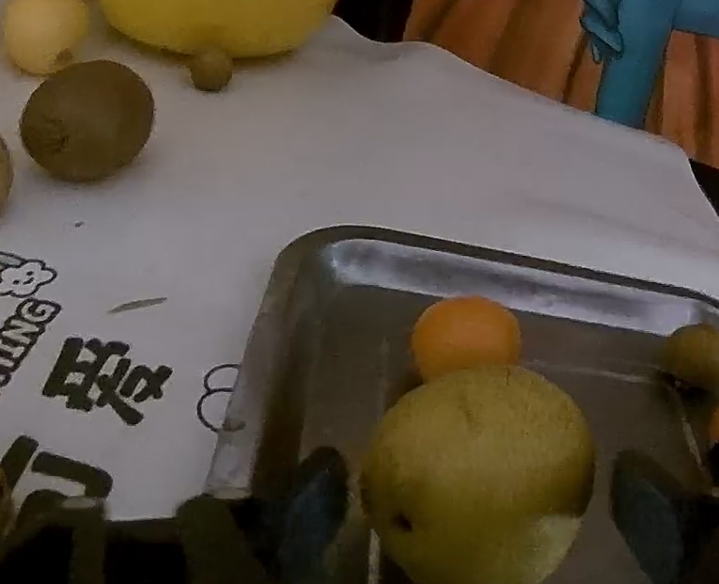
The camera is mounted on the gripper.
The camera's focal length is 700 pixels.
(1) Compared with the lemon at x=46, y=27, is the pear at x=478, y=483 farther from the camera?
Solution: Nope
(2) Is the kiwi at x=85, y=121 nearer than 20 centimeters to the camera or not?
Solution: Nope
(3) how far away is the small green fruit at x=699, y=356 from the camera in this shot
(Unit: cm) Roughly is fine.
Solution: The small green fruit at x=699, y=356 sits about 24 centimeters away.
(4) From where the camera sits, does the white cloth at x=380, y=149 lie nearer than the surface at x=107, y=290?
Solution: Nope
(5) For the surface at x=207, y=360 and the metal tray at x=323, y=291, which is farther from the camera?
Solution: The metal tray at x=323, y=291 is the farther one.
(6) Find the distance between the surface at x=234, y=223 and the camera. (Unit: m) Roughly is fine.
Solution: About 0.29 meters from the camera.
